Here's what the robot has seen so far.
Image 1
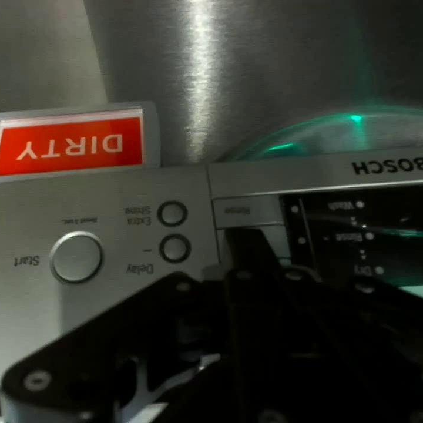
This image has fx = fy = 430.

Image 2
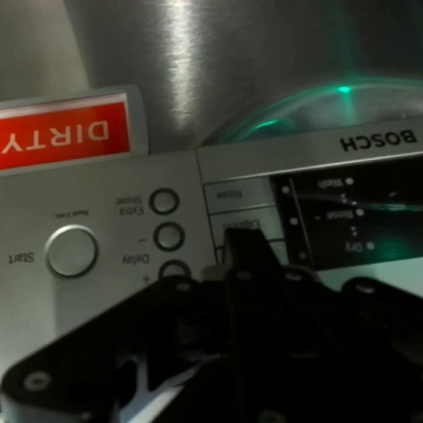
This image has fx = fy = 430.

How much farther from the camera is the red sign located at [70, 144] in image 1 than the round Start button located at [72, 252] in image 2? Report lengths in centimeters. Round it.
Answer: 5 cm.
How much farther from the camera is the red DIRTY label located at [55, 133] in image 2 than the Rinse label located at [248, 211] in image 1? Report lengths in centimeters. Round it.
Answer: 3 cm.
